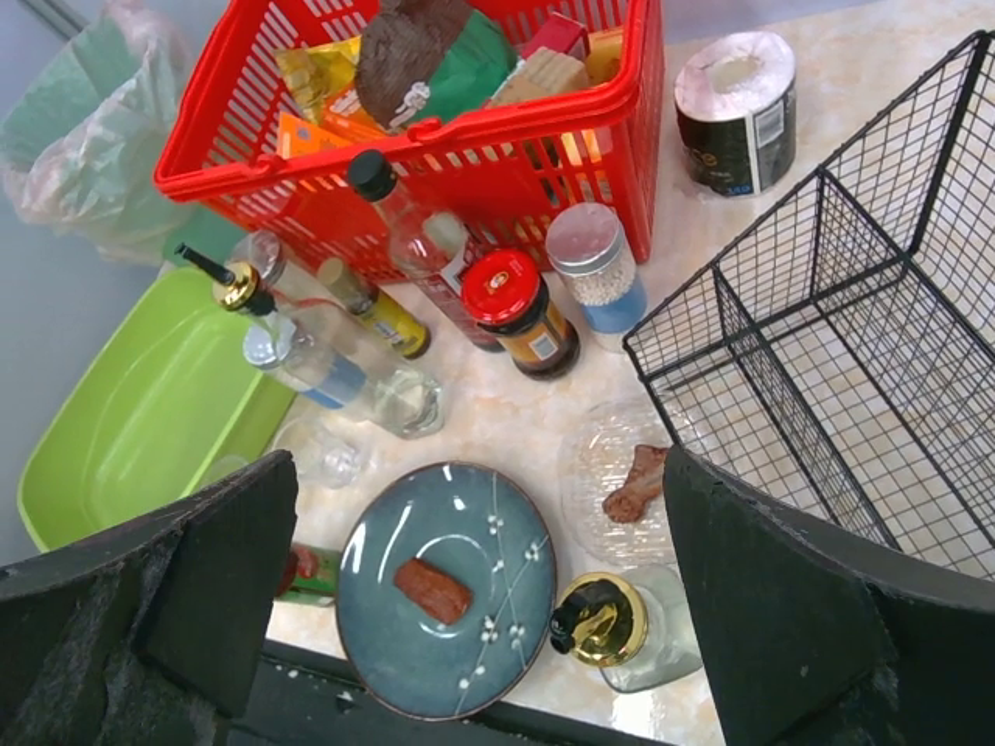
To nudge the metal lid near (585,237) with the gripper, which way should the gripper head, left or right, from the camera's view?
Answer: right
If the camera were rotated 180 degrees about its viewing axis, would the metal lid appear to the right of the gripper?
Answer: no
